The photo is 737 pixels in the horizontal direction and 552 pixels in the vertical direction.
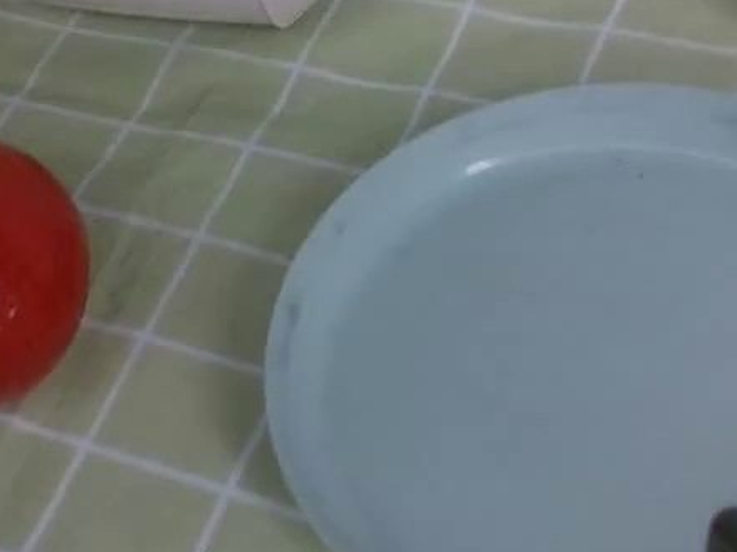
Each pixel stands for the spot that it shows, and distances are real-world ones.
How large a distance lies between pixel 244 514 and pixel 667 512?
0.113m

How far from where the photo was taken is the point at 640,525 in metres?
0.402

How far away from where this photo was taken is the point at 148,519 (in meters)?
0.429

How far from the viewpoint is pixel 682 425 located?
0.419m

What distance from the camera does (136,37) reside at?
553 millimetres

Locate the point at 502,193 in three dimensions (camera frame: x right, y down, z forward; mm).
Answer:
(41, -25, 475)

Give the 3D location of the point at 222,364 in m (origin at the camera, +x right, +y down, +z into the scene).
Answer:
(-0.044, 0.027, 0.457)

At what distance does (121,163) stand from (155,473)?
12.6 cm

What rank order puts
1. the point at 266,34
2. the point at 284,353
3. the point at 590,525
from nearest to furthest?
1. the point at 590,525
2. the point at 284,353
3. the point at 266,34

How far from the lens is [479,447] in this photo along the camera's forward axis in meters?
0.423

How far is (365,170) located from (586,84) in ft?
0.245

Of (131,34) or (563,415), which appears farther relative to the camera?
(131,34)

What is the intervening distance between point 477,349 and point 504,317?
1.3 centimetres

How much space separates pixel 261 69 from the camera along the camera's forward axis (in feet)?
1.745

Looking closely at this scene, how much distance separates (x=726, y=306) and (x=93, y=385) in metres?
0.186

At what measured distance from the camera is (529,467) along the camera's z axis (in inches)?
16.44

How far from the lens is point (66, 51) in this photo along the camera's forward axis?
55.7 centimetres

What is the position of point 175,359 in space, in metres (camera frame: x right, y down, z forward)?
(-0.059, 0.026, 0.461)

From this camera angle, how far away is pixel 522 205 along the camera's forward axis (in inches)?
18.56

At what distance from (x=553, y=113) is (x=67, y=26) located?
0.196 m

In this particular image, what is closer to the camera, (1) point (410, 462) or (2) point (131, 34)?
(1) point (410, 462)

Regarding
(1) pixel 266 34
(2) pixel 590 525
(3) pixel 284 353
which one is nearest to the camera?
(2) pixel 590 525
